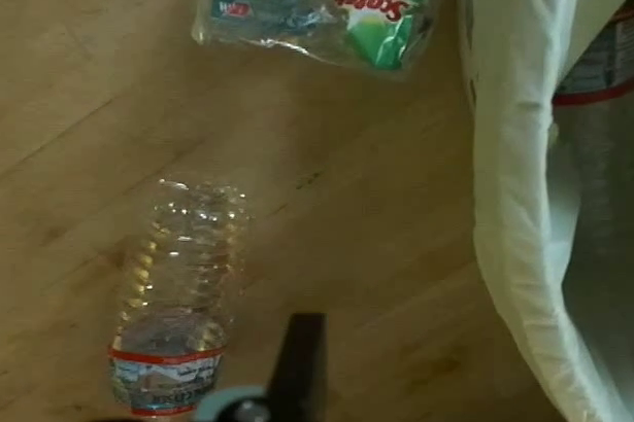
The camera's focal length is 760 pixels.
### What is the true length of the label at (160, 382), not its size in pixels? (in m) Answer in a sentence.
I make the label at (160, 382) about 0.07 metres.

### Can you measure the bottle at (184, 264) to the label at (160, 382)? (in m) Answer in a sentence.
They're about 0.09 metres apart.

